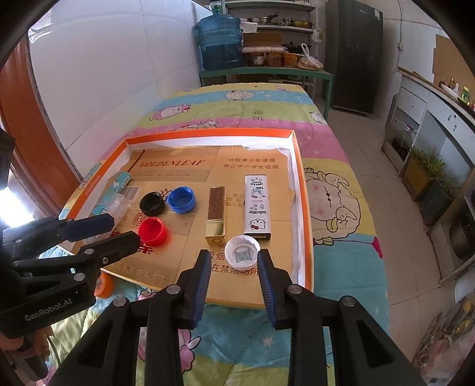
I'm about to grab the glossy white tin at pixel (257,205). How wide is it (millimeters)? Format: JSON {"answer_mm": 25}
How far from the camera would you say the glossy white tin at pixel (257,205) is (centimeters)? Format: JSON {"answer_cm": 18.2}
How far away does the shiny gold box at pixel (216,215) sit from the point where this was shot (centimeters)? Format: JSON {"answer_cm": 17.0}
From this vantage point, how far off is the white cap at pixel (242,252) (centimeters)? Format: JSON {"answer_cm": 15.7}
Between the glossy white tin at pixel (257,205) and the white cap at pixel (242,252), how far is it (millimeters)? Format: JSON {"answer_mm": 51}
